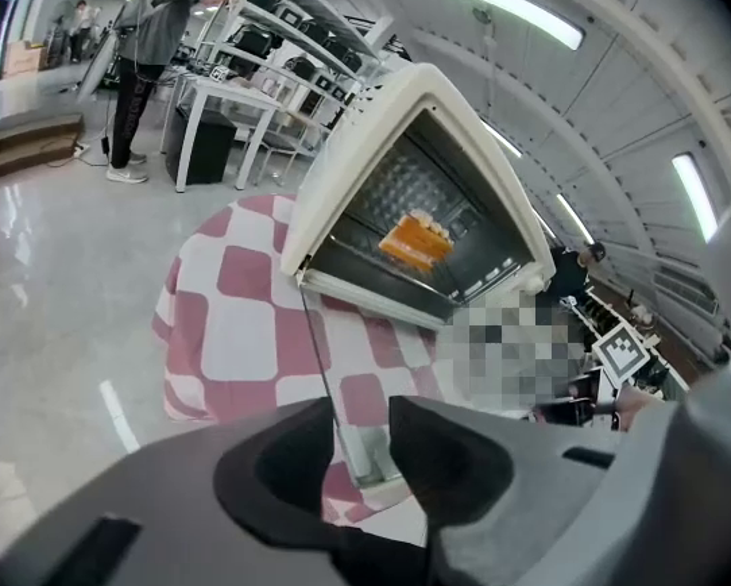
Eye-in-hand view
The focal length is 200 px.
Tell me the distance between the camera and the surface at column 519, row 242. Report lengths in cm.

Roughly 28.5 cm from the viewpoint.

Can you tell me whether the surface at column 259, row 361 or the surface at column 281, row 157 is closer to the camera?

The nearer one is the surface at column 259, row 361.

Along the viewing direction, how far away is the surface at column 314, row 280 (cm)?

The camera is 26.3 cm from the surface at column 314, row 280.

From this vantage point, how far off is the surface at column 533, row 281 (cm)?

Close to 31.4 cm.

Which is farther from the spot the photo was taken from, the surface at column 515, row 285 or the surface at column 242, row 362?

That's the surface at column 515, row 285.

Distance of the surface at column 533, row 281 relative to the surface at column 519, row 242 (cm)?

Around 8.7 cm.

